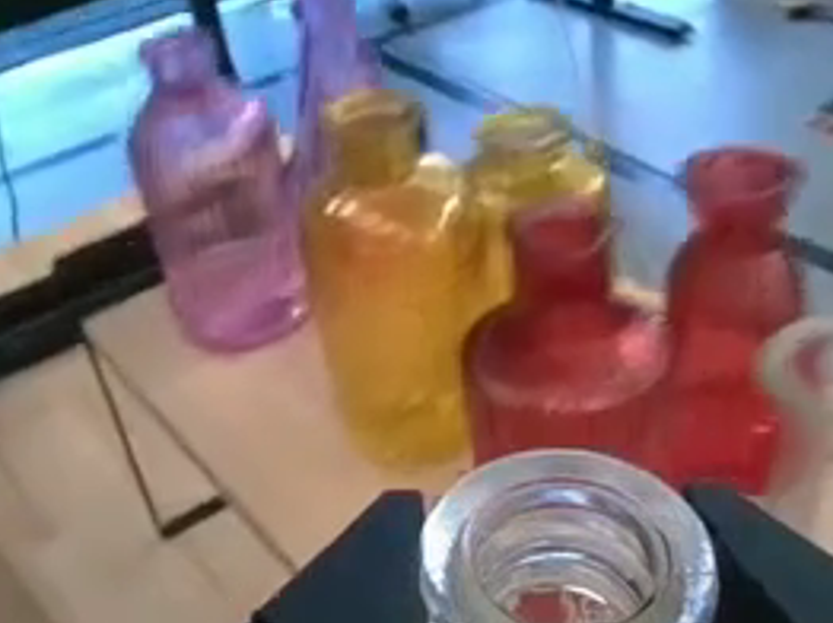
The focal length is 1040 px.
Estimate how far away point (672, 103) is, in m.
2.865
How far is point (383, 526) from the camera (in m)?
0.095
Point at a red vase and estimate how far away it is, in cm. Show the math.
Pixel: (564, 354)
Edge pixels: (472, 332), (662, 332)
Apparent span = 662 - 472 = 190 px
Real span: about 5.2 cm
Distance from the camera = focal length * real span / apparent span = 1040 * 5.2 / 190 = 28.5 cm
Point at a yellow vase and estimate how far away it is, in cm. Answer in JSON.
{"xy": [392, 224], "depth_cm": 33.0}
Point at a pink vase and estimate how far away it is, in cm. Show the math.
Pixel: (201, 138)
Edge pixels: (172, 37), (260, 342)
Apparent span = sqrt((260 - 172)^2 + (342 - 37)^2) = 317 px
Real span: about 12.9 cm
Distance from the camera = focal length * real span / apparent span = 1040 * 12.9 / 317 = 42.3 cm
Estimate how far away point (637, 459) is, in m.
0.287
